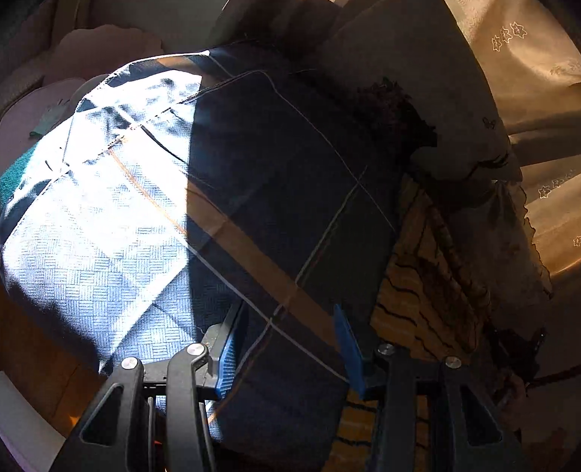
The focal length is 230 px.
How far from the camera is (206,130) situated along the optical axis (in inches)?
8.56

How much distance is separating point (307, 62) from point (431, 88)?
0.750 feet

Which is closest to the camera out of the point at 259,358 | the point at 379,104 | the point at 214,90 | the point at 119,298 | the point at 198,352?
the point at 198,352

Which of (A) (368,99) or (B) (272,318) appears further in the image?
(A) (368,99)

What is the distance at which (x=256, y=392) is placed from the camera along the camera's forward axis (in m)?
0.157

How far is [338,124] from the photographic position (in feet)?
1.093

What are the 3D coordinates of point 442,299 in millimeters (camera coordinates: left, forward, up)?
(-283, 352, -117)

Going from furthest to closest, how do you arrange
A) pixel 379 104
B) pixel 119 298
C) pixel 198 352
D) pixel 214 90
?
pixel 379 104 > pixel 214 90 > pixel 119 298 > pixel 198 352

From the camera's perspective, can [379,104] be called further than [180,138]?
Yes

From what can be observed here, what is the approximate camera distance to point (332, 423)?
17.6 cm

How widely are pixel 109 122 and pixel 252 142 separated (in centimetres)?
16.4

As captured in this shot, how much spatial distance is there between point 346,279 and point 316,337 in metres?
0.077

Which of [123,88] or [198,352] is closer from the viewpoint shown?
[198,352]

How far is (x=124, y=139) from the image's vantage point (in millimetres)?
166

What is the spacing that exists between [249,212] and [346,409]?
226mm

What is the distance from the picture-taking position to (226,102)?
0.240 metres

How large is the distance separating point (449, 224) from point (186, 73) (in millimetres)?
608

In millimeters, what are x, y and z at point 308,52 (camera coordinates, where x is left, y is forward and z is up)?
(-34, 332, 344)

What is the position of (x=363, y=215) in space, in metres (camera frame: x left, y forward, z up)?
(-0.099, 0.304, 0.028)

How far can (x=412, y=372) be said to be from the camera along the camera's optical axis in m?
0.059

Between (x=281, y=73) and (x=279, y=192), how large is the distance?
21.7 centimetres

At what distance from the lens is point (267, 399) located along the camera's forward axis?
0.519ft

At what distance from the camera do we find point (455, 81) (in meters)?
0.199
